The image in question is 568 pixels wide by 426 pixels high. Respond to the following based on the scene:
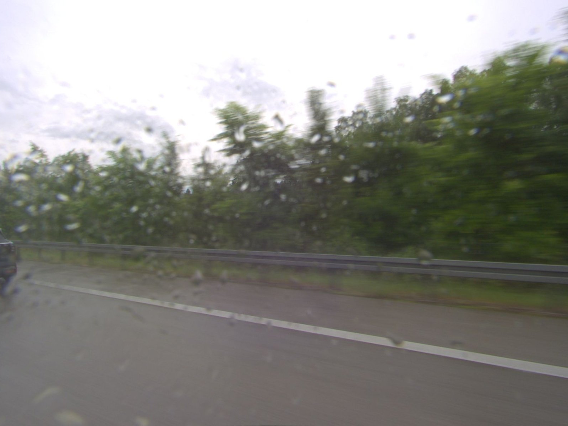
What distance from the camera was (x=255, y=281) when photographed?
9368 mm

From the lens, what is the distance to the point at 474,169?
30.8 ft

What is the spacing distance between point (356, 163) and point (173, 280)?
6300 millimetres

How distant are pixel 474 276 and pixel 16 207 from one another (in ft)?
89.3

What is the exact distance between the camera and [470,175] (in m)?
9.89

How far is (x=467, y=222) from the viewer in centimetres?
919

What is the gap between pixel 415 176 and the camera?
419 inches

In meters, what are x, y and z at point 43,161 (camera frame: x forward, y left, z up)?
(20.03, 14.21, 2.92)

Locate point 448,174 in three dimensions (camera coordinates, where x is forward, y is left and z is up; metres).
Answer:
(10.10, -4.64, 1.03)

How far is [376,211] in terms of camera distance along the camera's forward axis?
1000 cm

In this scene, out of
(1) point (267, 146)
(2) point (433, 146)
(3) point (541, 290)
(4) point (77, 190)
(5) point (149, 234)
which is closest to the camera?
(3) point (541, 290)

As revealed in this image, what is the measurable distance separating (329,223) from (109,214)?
12233mm

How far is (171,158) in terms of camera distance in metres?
16.1

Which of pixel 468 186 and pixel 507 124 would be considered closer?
pixel 507 124

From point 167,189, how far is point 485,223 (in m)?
12.4

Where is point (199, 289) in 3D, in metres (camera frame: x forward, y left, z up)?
(8.05, 1.99, -1.72)

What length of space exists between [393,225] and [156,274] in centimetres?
745

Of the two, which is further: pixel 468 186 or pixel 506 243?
pixel 468 186

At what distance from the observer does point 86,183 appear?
65.2 ft

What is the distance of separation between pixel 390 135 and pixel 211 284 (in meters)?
6.31

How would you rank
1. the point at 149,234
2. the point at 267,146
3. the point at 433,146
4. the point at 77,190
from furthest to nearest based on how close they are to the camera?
the point at 77,190, the point at 149,234, the point at 267,146, the point at 433,146

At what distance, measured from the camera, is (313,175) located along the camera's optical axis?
453 inches

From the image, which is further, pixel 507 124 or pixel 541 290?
pixel 507 124
